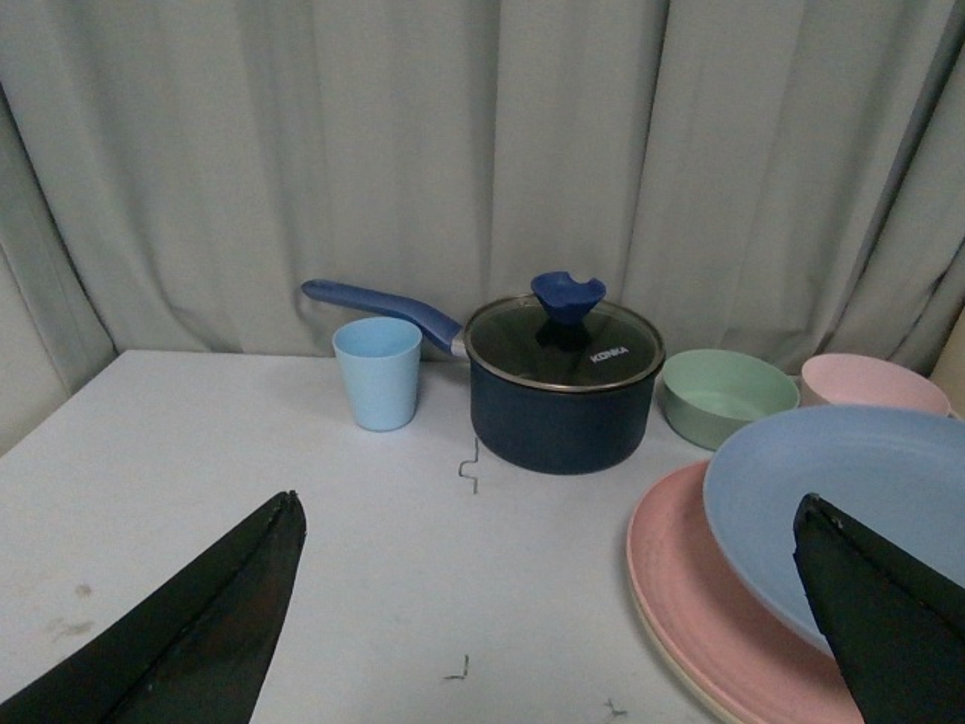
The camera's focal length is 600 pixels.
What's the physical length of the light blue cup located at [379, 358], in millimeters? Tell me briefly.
Best guess, 103 millimetres.
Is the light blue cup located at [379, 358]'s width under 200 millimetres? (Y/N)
Y
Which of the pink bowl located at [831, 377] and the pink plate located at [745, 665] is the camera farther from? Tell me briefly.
The pink bowl is more distant.
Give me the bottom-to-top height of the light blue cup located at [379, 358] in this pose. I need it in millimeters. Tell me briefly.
Its top is 84 millimetres up.
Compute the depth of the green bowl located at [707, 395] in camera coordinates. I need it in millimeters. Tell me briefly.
The depth is 601 millimetres.
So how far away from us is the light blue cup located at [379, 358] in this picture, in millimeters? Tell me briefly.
Depth: 493 millimetres.
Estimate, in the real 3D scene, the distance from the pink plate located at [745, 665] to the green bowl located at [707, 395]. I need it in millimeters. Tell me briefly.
My estimate is 305 millimetres.
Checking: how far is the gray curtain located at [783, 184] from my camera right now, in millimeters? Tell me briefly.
525 millimetres from the camera.
